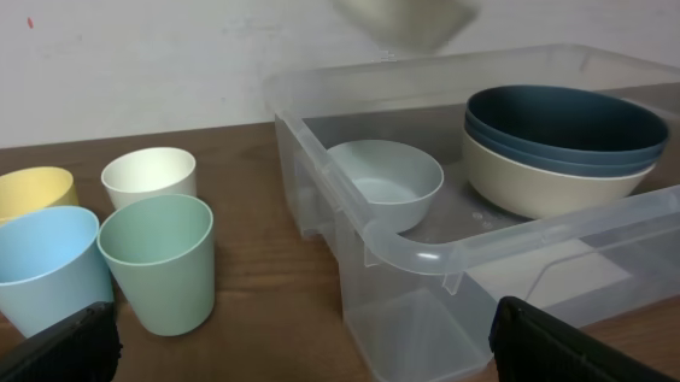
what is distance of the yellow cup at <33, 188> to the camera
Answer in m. 0.336 meters
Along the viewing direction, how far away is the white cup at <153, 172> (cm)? 36.5 centimeters
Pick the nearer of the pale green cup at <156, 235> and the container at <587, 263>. the container
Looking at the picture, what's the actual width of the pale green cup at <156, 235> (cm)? 6.5 centimeters
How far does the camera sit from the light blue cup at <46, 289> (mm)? 237 millimeters
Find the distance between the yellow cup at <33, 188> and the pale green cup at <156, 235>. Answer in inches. 5.0 inches
